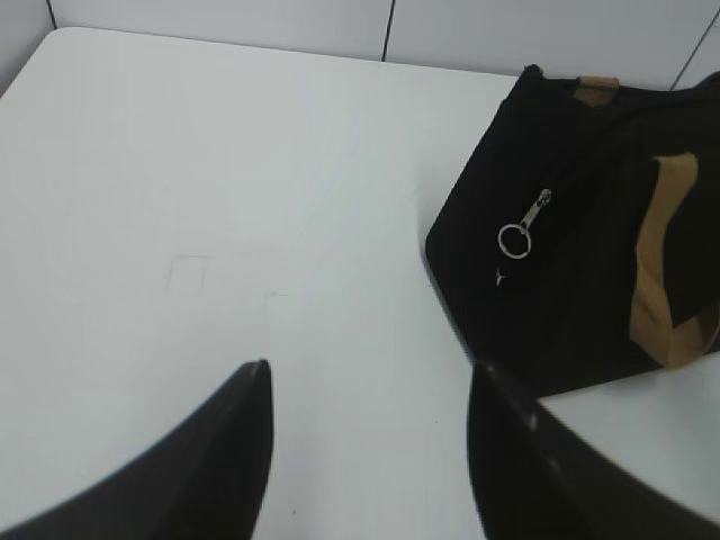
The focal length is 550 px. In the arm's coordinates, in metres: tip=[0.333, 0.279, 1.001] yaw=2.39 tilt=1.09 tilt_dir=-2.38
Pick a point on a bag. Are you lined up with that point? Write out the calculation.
Bag: pixel (563, 271)
Where the gripper would land, going straight down: below the picture
Offset right in the picture ≈ 0.129 m
Offset up in the picture ≈ 0.155 m
Picture right, in the arm's axes = (cos(yaw), sin(yaw)) = (cos(2.39), sin(2.39)) = (-0.731, 0.683)
Picture up, in the arm's axes = (-sin(yaw), cos(yaw)) = (-0.683, -0.731)
Move = offset right × picture right + offset up × picture up = 0.129 × (-0.731, 0.683) + 0.155 × (-0.683, -0.731) = (-0.200, -0.025) m
Goal = tip + move = (0.333, 0.279) + (-0.200, -0.025) = (0.133, 0.254) m
Length of the move = √((-0.200)² + (-0.025)²) = 0.202 m
Lined up (within 0.02 m)? 0.202 ≥ 0.02, so no
